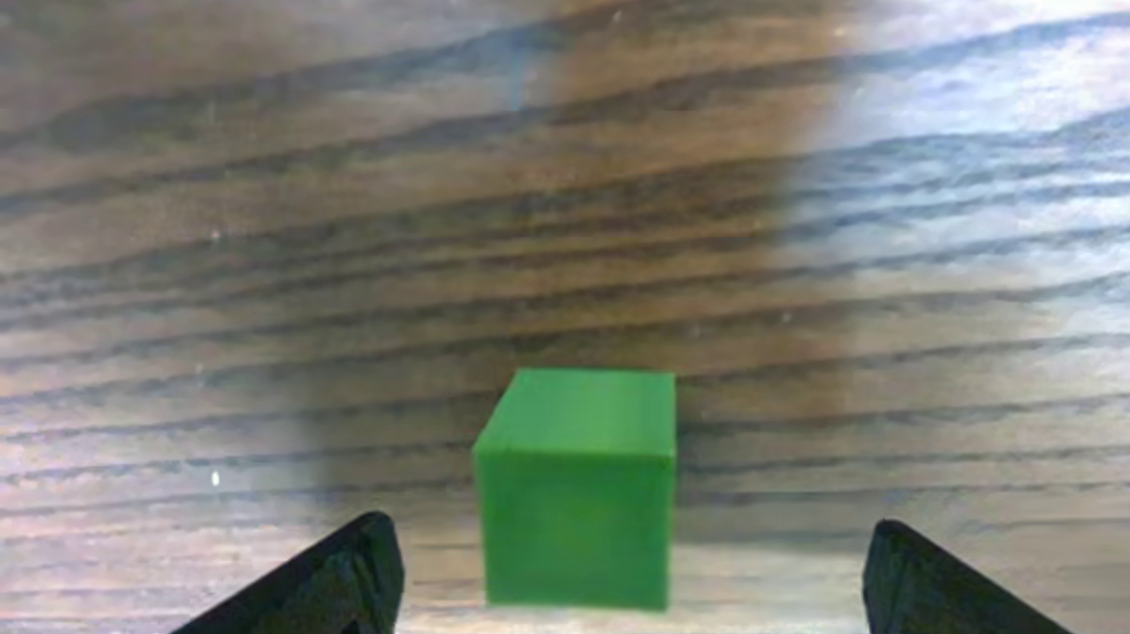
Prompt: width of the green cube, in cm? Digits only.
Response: 2.6

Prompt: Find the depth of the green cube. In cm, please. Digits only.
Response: 8.4

